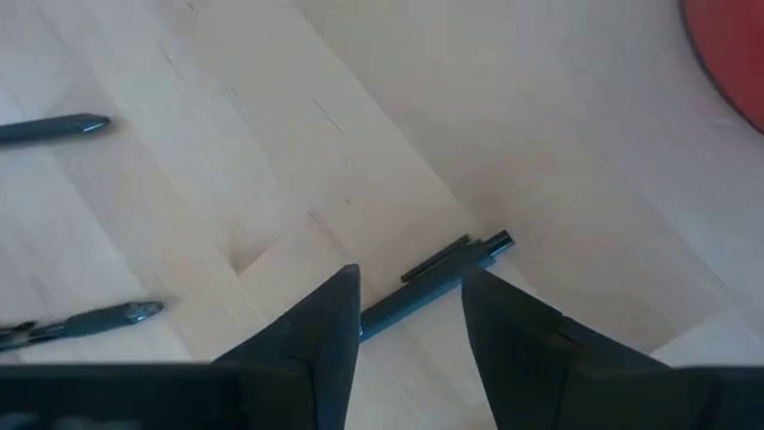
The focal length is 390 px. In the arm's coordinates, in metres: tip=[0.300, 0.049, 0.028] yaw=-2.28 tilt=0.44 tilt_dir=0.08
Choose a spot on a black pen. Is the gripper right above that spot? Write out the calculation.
Black pen: pixel (436, 281)
Going straight down, the gripper lands at: (441, 259)
Gap right in the picture ~ -0.001 m
Gap up in the picture ~ -0.009 m
Picture right, in the arm's axes = (cos(yaw), sin(yaw)) = (cos(-2.28), sin(-2.28)) = (-0.651, -0.759)
Picture up, in the arm's axes = (-sin(yaw), cos(yaw)) = (0.759, -0.651)
Move = gap right * picture right + gap up * picture up = -0.001 * (-0.651, -0.759) + (-0.009) * (0.759, -0.651) = (-0.006, 0.007) m
Goal = tip + move = (0.300, 0.049) + (-0.006, 0.007) = (0.294, 0.056) m
Distance to move = sqrt((-0.006)**2 + 0.007**2) = 0.009 m
Lined up (within 0.02 m)? 0.009 < 0.02, so yes
